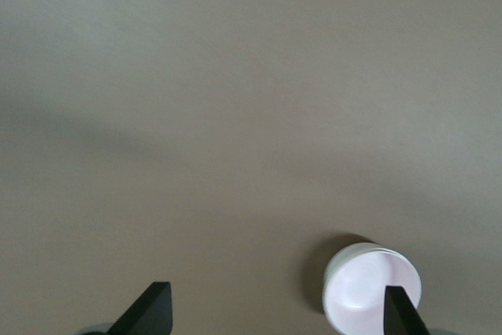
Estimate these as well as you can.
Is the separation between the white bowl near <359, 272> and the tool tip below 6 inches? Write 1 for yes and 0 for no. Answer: 0
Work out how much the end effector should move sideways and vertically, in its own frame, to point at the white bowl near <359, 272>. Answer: 3.2 inches to the right, 3.5 inches down
